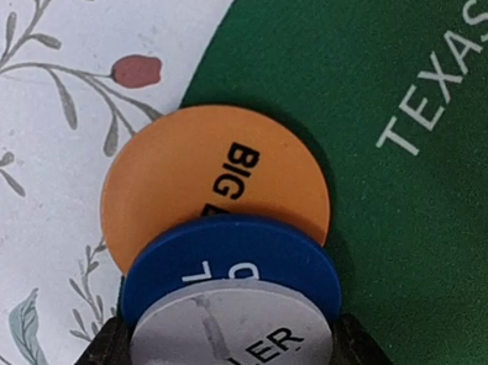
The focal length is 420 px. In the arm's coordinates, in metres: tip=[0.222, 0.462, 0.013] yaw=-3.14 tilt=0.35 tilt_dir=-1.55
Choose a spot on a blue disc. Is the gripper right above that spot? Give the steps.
Blue disc: pixel (218, 247)
Where the gripper would land: (231, 336)
Error right in the picture ≈ -0.002 m
Error up in the picture ≈ 0.029 m
Picture right, in the arm's axes = (cos(yaw), sin(yaw)) = (cos(-3.14), sin(-3.14)) = (-1.000, -0.002)
Picture up, in the arm's axes = (-sin(yaw), cos(yaw)) = (0.002, -1.000)
Move = error right × picture right + error up × picture up = -0.002 × (-1.000, -0.002) + 0.029 × (0.002, -1.000) = (0.002, -0.029) m
Goal = tip + move = (0.222, 0.462) + (0.002, -0.029) = (0.224, 0.433) m
Length of the move = √(0.002² + (-0.029)²) = 0.029 m
Lined up (within 0.02 m)? 0.029 ≥ 0.02, so no
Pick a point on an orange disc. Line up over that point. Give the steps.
Orange disc: pixel (206, 160)
Where the gripper would land: (231, 336)
Error right in the picture ≈ -0.004 m
Error up in the picture ≈ 0.045 m
Picture right, in the arm's axes = (cos(yaw), sin(yaw)) = (cos(-3.14), sin(-3.14)) = (-1.000, -0.002)
Picture up, in the arm's axes = (-sin(yaw), cos(yaw)) = (0.002, -1.000)
Move = error right × picture right + error up × picture up = -0.004 × (-1.000, -0.002) + 0.045 × (0.002, -1.000) = (0.004, -0.045) m
Goal = tip + move = (0.222, 0.462) + (0.004, -0.045) = (0.226, 0.417) m
Length of the move = √(0.004² + (-0.045)²) = 0.045 m
Lined up before moving (within 0.02 m)? 0.045 ≥ 0.02, so no
